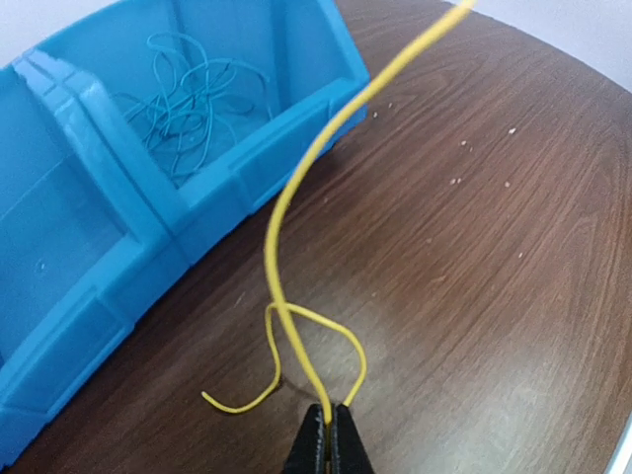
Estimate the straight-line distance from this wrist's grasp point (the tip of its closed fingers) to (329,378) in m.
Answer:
0.05

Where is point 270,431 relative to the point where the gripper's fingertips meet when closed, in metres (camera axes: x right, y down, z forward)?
(-0.025, 0.029, 0.039)

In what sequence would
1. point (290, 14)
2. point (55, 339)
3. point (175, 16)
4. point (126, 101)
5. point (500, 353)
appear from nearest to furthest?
point (55, 339), point (500, 353), point (290, 14), point (175, 16), point (126, 101)

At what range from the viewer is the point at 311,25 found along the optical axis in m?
0.17

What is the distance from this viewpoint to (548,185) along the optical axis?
214 mm

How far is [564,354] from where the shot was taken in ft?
0.47

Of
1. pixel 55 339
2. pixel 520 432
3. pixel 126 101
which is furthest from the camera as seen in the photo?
pixel 126 101

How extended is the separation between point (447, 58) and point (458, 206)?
0.24 meters

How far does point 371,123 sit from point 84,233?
0.23 m

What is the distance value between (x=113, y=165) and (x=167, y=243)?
1.59 inches

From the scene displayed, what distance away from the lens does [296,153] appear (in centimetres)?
17.9

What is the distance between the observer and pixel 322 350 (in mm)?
154

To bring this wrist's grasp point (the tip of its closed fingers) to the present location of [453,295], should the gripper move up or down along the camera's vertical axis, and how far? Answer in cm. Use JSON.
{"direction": "up", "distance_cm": 2.7}

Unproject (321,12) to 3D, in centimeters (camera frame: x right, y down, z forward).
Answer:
(-0.2, -13.8, 16.3)

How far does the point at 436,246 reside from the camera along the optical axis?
185 mm

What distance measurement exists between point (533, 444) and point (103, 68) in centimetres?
41.5

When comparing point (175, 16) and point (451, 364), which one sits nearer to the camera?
point (451, 364)

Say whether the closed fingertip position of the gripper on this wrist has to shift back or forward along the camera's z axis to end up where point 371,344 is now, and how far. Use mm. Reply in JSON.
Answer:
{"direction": "forward", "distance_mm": 62}

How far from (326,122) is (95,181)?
12.9cm

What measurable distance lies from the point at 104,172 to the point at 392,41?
378 mm

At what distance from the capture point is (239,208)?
0.16m

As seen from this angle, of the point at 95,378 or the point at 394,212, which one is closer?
the point at 95,378

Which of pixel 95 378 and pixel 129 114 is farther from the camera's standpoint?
pixel 129 114

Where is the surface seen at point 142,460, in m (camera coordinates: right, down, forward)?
(-0.087, 0.102, 0.120)

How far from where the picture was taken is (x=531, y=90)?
300 mm

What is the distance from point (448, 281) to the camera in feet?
0.57

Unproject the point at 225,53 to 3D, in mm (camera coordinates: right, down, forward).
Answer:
(-83, -161, 238)
